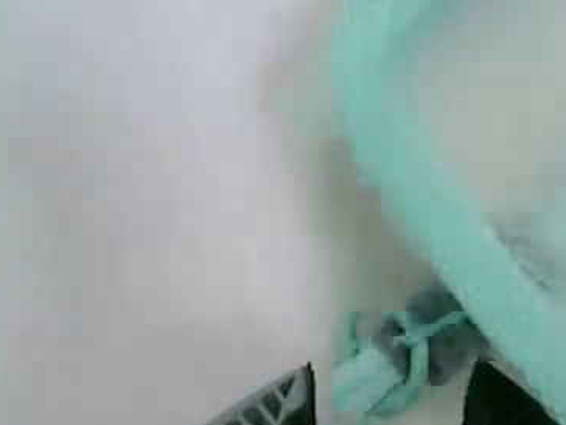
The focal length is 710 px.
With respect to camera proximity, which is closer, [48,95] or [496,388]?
[496,388]

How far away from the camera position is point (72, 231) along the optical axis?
0.166 metres

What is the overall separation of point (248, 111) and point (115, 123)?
0.031 m

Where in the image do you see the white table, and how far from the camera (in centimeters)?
(61, 167), 16.5 centimeters

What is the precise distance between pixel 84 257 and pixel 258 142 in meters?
0.050

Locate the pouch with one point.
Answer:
(512,310)

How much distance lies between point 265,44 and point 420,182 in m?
0.044

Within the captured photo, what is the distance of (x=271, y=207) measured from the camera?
14.9 cm

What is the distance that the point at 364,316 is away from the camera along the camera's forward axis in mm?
146

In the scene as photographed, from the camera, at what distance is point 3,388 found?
17.6cm

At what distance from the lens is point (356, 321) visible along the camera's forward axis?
147 millimetres

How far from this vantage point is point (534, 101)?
13.2 cm

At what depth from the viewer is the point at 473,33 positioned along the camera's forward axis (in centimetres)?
13.4

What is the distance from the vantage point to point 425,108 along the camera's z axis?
13.8 centimetres

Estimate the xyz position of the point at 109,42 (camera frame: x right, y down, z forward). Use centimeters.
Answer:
(-3.7, -3.6, 15.9)

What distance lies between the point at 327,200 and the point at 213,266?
0.029m

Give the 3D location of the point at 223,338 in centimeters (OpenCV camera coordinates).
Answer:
(-1.3, 2.8, 15.5)

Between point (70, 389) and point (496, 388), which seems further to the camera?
point (70, 389)
